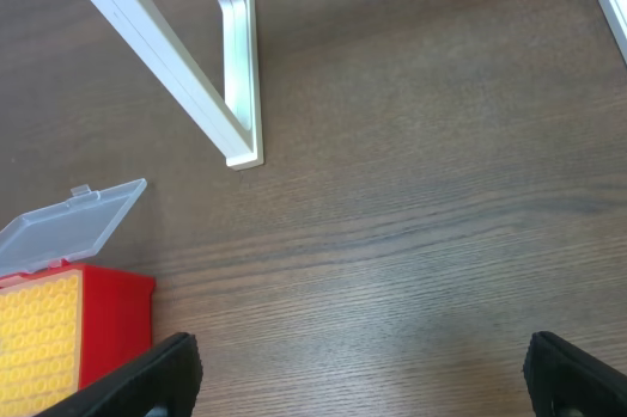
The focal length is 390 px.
1. If the hand keeps moving straight where it points, how far until the fingertips are level with the lid at (61, 232)?
a. 7.7 in
b. 4.6 in
c. 21.3 in
d. 12.8 in
a
2. How much left-right adjustment before the fingers are lined up with the lid at (61, 232)?
a. 9.7 in left
b. 9.7 in right
a
